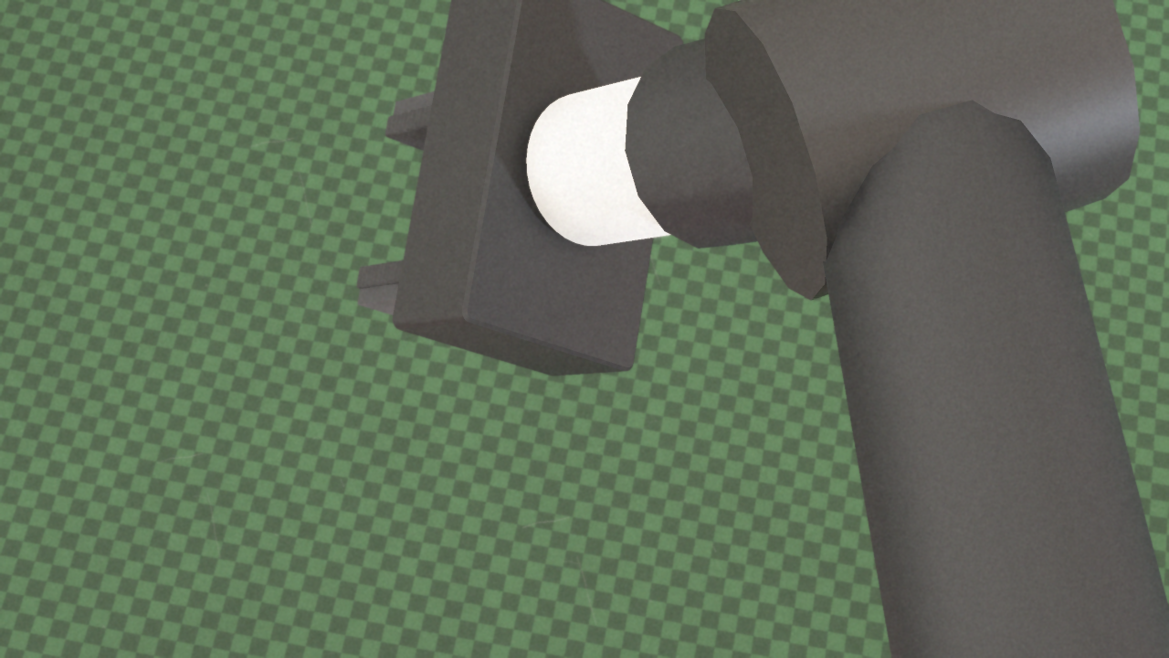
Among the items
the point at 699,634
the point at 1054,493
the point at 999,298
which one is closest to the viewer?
the point at 1054,493

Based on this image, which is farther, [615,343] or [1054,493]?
[615,343]

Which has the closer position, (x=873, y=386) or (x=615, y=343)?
(x=873, y=386)

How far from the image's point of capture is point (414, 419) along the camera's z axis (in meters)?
1.722

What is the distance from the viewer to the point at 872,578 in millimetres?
1659

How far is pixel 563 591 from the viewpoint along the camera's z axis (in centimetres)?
165.3

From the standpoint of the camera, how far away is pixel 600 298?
52.4cm

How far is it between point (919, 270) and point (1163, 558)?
138.0 cm

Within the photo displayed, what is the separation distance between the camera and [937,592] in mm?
345

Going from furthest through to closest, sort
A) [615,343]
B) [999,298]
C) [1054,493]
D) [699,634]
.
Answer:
[699,634]
[615,343]
[999,298]
[1054,493]

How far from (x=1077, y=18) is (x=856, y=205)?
6.2cm

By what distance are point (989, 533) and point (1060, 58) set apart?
0.112 m

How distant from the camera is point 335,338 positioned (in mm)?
1757

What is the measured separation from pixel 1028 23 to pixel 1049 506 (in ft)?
0.363

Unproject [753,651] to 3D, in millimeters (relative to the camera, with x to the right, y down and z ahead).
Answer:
(144, 275, 1631)

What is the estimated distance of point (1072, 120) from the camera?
1.324 feet

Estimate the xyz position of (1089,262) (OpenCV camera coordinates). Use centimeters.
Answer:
(47.3, -6.2, 179.3)

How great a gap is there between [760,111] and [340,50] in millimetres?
1522

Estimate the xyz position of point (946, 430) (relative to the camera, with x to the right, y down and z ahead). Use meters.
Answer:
(0.068, 0.019, 0.357)

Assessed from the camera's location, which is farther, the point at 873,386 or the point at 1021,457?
the point at 873,386

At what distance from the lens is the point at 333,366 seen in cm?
174.5

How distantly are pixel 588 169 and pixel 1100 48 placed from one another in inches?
5.47

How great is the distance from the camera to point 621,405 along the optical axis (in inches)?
68.07
